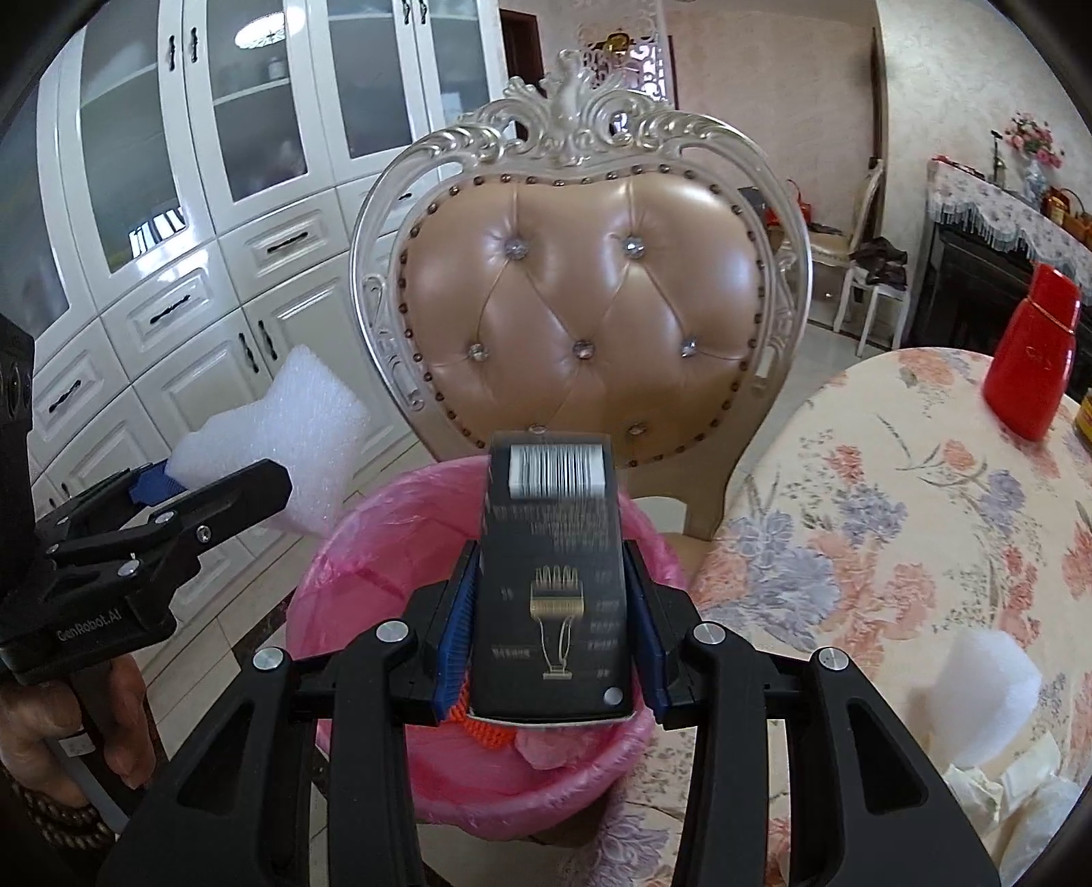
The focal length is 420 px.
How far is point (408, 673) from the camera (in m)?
0.069
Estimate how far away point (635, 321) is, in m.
0.428
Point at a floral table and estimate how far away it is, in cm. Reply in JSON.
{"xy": [888, 512], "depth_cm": 26.4}
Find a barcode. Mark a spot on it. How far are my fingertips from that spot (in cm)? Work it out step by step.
Where the fingertips would meet: pixel (552, 567), depth ≈ 12.9 cm
Barcode: pixel (556, 471), depth ≈ 12.1 cm
Forward = object depth - fingertip depth = 12.1 - 12.9 = -0.8 cm
Right of the fingertips ≈ 0.1 cm
Down from the fingertips ≈ -3.1 cm
Total distance = sqrt(forward^2 + right^2 + down^2) = sqrt((-0.8)^2 + 0.1^2 + (-3.1)^2) = 3.2 cm
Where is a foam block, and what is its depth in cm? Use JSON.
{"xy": [287, 437], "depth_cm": 12.8}
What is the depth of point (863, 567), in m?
0.235
